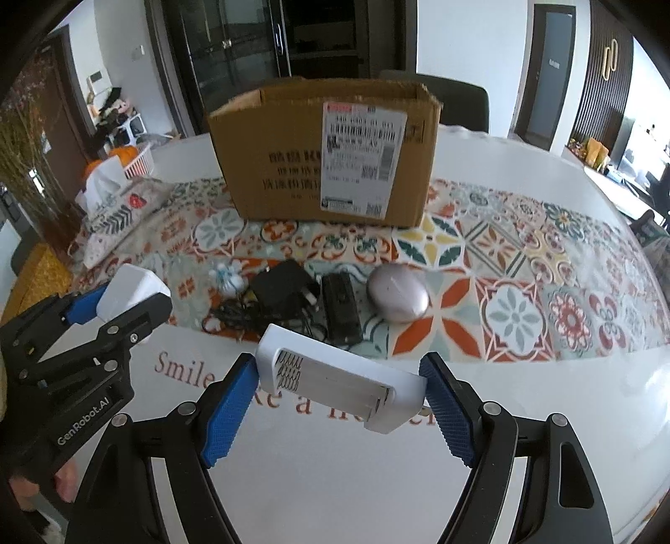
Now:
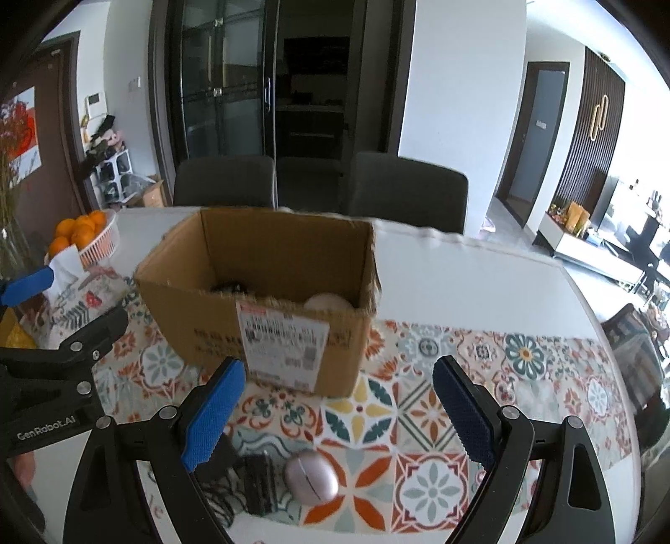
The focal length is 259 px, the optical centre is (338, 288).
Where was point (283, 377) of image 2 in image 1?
[356, 202]
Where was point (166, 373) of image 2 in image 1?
[224, 236]
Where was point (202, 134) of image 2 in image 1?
[214, 88]
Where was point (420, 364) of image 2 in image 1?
[474, 209]
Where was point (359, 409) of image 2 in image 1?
[429, 238]
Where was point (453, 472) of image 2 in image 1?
[529, 300]
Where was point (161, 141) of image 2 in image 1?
[174, 98]
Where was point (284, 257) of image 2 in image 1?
hidden
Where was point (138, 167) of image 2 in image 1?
[153, 127]
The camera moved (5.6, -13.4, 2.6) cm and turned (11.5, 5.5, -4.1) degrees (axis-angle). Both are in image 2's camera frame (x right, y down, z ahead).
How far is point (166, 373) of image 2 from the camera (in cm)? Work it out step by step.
Match in image 1: (224, 236)
Lens distortion: too large to triangulate
Depth ≈ 28.1 cm
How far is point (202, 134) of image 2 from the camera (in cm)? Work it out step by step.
Match in image 1: (214, 88)
Lens distortion: too large to triangulate
Depth ≈ 129.5 cm
